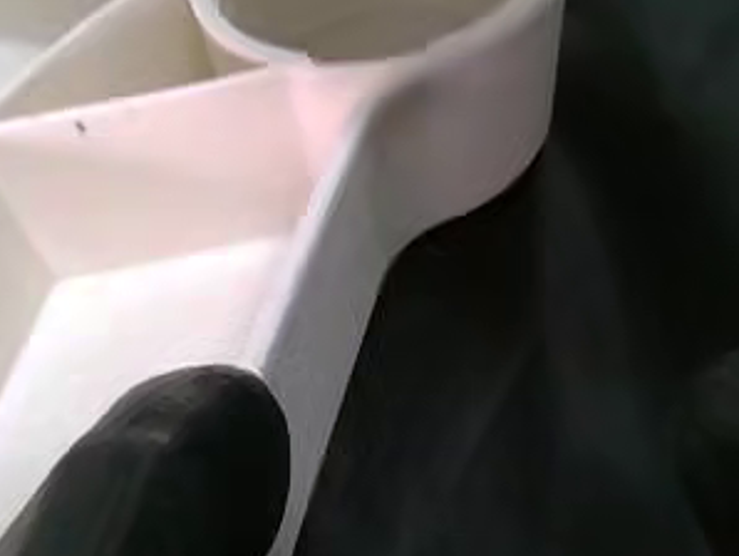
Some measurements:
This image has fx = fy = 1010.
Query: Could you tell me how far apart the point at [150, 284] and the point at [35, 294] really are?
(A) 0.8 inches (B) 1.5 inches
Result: (A)
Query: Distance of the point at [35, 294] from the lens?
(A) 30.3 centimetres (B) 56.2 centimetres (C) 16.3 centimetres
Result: (C)
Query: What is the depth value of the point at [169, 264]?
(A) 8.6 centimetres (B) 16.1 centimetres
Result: (B)
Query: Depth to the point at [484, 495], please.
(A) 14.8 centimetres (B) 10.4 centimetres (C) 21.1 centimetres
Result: (A)
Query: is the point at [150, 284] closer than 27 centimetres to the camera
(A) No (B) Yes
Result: (B)
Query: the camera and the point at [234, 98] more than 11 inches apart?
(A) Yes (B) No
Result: (B)
